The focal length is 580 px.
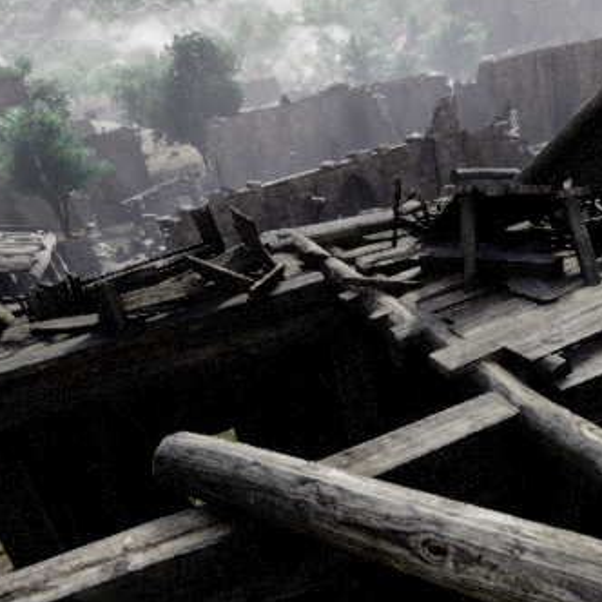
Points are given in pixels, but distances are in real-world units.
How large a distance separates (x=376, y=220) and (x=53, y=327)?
5352 mm

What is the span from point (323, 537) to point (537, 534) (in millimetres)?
1256

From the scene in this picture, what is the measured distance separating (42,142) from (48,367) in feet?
102

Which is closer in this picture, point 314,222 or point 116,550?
point 116,550

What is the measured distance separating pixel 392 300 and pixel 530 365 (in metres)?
2.17

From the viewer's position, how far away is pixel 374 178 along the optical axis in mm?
23332

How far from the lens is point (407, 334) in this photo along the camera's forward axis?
5.88 m

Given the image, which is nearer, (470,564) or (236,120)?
(470,564)

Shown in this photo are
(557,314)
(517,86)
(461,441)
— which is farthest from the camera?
(517,86)

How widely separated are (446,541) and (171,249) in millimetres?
19502

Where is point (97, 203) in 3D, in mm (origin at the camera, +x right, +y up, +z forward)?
(-14549, 6962, 45266)

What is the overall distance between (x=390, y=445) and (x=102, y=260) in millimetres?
27608

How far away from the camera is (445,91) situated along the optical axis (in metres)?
45.0

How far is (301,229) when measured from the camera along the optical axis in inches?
411

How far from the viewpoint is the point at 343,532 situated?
3237mm

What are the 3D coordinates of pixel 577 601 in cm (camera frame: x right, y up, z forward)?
(123, -134, 239)

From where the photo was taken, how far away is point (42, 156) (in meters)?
35.3

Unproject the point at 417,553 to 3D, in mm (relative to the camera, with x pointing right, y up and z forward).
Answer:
(619, -1328, 2922)

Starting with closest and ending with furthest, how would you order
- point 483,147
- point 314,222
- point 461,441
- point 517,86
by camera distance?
1. point 461,441
2. point 314,222
3. point 483,147
4. point 517,86

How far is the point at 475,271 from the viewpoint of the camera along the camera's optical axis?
20.9 feet

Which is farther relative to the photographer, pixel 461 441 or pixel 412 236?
pixel 412 236

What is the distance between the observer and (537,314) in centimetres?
536

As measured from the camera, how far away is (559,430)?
390cm
